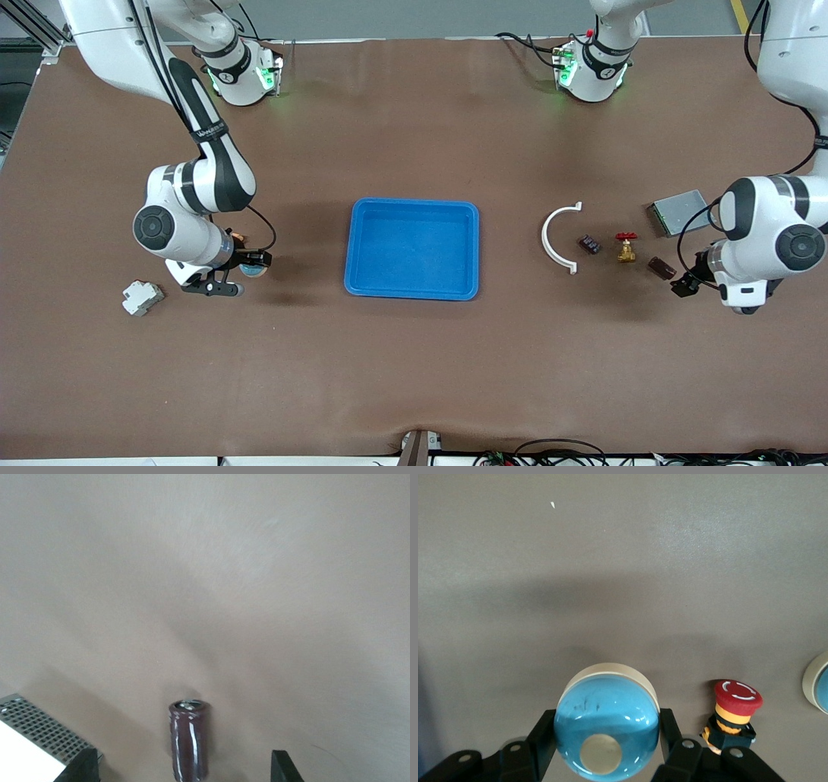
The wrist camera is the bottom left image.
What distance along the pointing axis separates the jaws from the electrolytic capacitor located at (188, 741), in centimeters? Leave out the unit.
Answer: 6.4
